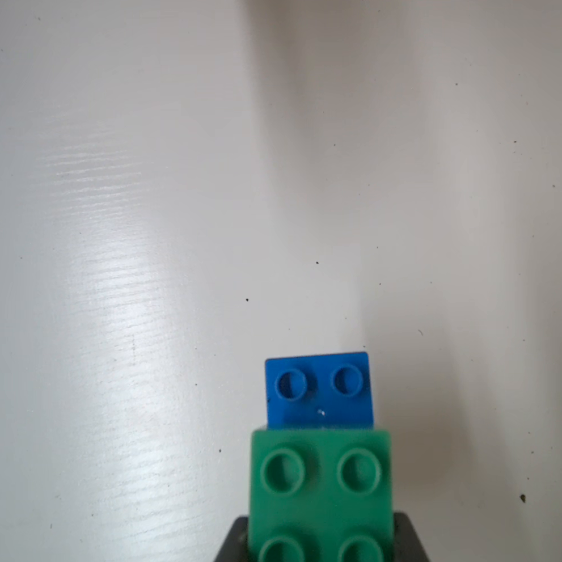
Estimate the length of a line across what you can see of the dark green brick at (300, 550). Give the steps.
Physical size ≈ 2.9 cm
Endpoints: (249, 550), (391, 550)
Size in pixels = 391 - 249 = 142 px
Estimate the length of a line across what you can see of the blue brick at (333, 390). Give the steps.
Physical size ≈ 2.6 cm
Endpoints: (267, 394), (370, 389)
Size in pixels = √((370 - 267)² + (394 - 389)²) = 103 px
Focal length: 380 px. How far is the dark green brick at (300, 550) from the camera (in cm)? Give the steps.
Distance from the camera = focal length · physical size / size in pixels = 380 · 2.9 / 142 = 7.8 cm
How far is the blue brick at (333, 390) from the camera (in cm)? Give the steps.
Distance from the camera = focal length · physical size / size in pixels = 380 · 2.6 / 103 = 9.6 cm
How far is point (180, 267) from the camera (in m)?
0.216
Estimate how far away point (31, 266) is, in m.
0.214
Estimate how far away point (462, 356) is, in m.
0.215
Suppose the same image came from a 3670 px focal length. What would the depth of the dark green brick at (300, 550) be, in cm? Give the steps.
Distance from the camera = focal length · physical size / size in pixels = 3670 · 2.9 / 142 = 75.0 cm
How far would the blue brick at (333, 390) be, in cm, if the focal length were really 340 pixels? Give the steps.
Distance from the camera = focal length · physical size / size in pixels = 340 · 2.6 / 103 = 8.6 cm
